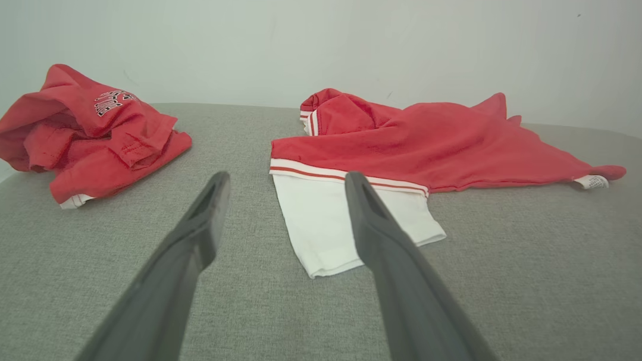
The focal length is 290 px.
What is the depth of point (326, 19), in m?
0.58
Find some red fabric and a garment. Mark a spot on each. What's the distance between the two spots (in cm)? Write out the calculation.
Red fabric: at (78, 130), depth ~ 30.3 cm
Garment: at (430, 148), depth ~ 34.4 cm
Gap across the image ~ 39.5 cm
Depth gap = 34.4 - 30.3 = 4.1 cm
Straight-line distance = sqrt(gap across the image**2 + depth gap**2) = sqrt(39.5**2 + 4.1**2) = 39.7 cm
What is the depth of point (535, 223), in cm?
27.4
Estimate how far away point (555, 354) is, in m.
0.19
